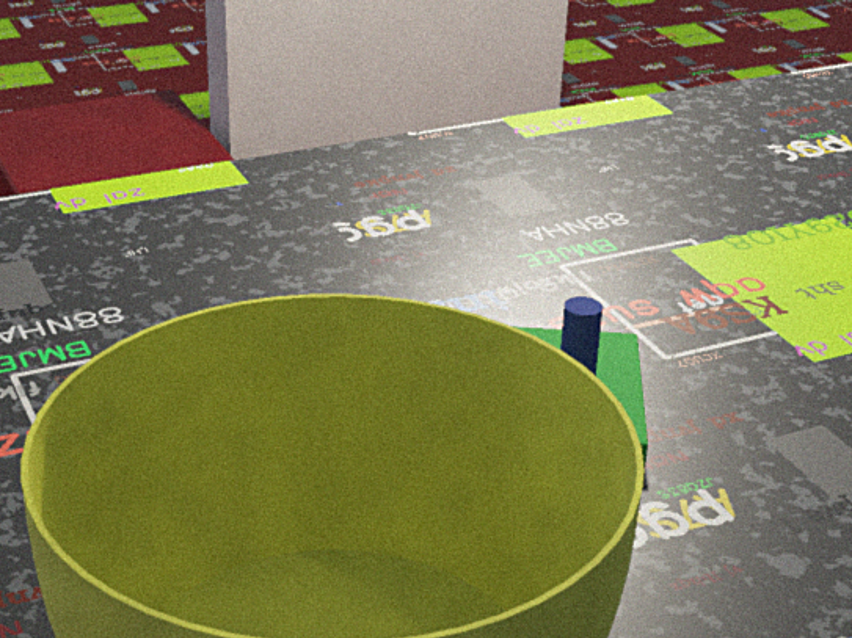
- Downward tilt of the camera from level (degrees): 30
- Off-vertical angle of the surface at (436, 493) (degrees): 21
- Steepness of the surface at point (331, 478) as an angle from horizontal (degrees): 69
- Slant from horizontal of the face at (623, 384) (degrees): 0
